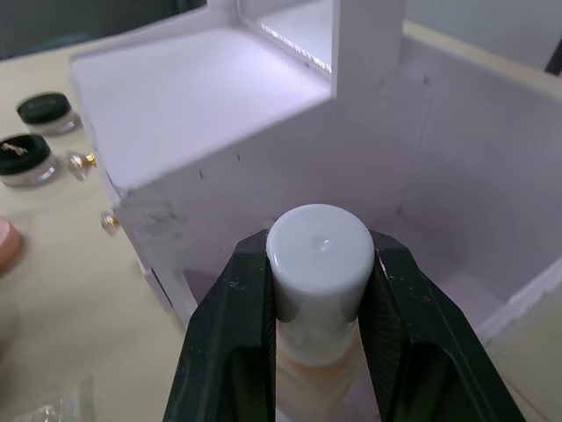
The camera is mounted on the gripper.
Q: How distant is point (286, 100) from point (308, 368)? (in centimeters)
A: 11.6 centimeters.
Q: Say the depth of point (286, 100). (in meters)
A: 0.164 meters.
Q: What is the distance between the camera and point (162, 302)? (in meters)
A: 0.210 meters.
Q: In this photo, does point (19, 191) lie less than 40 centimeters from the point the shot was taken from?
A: Yes.
